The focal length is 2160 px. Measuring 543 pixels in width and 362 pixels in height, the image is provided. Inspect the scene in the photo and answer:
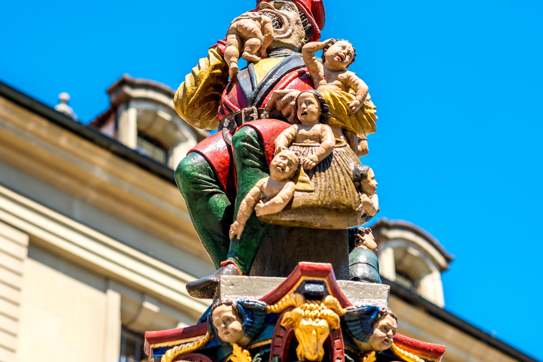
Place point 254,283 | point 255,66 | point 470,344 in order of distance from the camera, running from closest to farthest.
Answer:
point 254,283, point 255,66, point 470,344

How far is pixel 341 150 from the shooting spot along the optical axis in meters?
9.88

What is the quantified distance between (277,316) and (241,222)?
2.74 ft

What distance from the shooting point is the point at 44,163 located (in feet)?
117

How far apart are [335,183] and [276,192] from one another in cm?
27

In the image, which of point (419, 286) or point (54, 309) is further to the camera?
point (419, 286)

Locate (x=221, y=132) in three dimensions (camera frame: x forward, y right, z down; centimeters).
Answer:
(1066, -25, -24)

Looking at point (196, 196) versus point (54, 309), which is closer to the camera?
point (196, 196)

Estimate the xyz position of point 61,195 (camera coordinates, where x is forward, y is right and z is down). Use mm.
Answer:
(36124, -3509, 245)

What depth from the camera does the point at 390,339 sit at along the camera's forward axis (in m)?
9.05

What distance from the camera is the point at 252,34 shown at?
11281 millimetres

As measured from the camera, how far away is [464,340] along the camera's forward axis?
4336 centimetres

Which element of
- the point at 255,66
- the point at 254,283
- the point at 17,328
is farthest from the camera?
the point at 17,328

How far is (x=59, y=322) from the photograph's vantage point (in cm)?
3405

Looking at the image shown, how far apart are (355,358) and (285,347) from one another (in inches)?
15.8

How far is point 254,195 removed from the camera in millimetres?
9526

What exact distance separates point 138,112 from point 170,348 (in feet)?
105

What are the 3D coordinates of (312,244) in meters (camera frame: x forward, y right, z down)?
(9.60, 0.18, 0.28)

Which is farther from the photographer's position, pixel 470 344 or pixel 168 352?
pixel 470 344

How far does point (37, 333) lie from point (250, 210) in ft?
79.4

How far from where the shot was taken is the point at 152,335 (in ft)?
31.3

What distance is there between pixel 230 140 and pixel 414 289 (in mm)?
36673

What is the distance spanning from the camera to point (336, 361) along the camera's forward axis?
8752 millimetres
